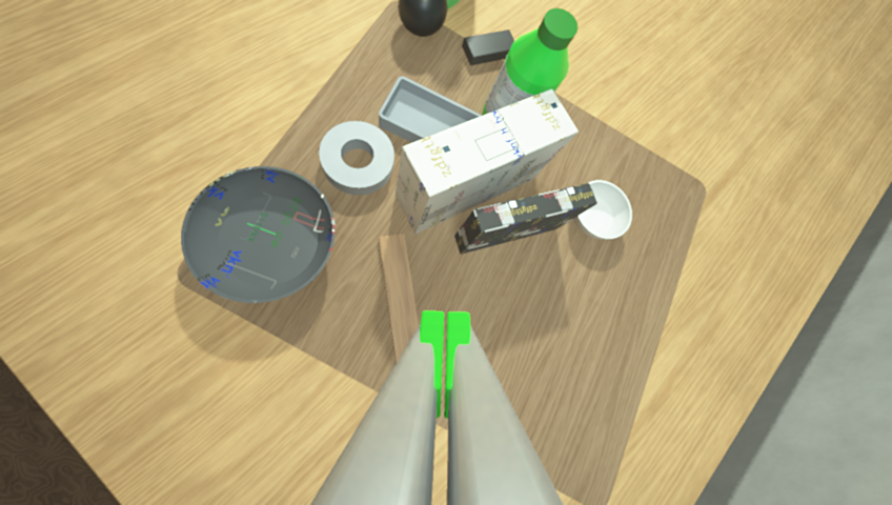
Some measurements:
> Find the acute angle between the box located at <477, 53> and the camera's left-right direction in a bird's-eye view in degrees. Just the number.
21
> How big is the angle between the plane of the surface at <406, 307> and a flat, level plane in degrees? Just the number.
0
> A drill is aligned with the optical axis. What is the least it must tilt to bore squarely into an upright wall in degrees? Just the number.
72
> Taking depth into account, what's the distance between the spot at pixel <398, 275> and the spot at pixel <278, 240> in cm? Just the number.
11.3
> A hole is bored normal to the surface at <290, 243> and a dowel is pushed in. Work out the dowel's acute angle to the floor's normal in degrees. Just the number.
0
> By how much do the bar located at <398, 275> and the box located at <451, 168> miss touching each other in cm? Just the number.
1.1
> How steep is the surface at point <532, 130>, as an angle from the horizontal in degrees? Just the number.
0
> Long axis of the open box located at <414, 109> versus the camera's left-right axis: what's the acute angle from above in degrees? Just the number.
23
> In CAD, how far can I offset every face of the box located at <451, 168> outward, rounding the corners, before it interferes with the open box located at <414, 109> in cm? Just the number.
0.4
